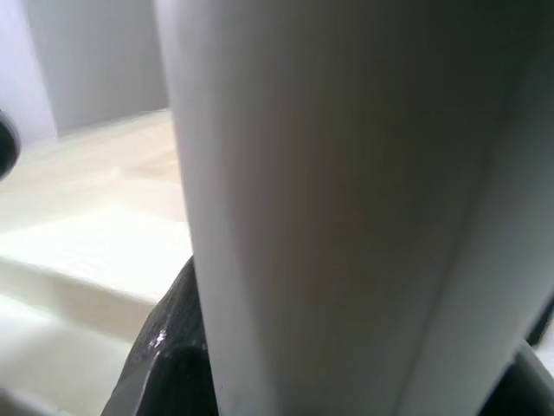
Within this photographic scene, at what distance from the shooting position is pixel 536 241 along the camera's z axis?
0.162 feet

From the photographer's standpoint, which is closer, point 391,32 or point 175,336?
point 391,32

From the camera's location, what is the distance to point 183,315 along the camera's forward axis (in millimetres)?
60

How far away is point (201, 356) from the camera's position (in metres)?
0.06

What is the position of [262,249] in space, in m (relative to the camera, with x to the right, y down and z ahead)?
(-0.002, 0.007, 0.050)

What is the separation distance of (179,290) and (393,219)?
40mm

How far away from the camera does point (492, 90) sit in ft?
0.12

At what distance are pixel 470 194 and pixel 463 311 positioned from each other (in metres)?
0.02

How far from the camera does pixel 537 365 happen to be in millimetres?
60

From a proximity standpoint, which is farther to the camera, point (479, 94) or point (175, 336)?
point (175, 336)

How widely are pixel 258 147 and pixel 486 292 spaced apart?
0.130 feet

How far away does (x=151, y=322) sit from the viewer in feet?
0.21

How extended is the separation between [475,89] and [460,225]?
1.7cm

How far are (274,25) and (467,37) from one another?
0.065 ft

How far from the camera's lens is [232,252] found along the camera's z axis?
0.05m

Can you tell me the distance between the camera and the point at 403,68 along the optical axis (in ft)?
0.12

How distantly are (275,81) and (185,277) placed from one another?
41mm

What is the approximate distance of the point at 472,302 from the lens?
0.05 meters

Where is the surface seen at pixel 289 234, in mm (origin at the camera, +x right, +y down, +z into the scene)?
(2, 4, 48)

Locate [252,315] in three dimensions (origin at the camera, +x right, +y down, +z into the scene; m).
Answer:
(-0.004, 0.018, 0.055)
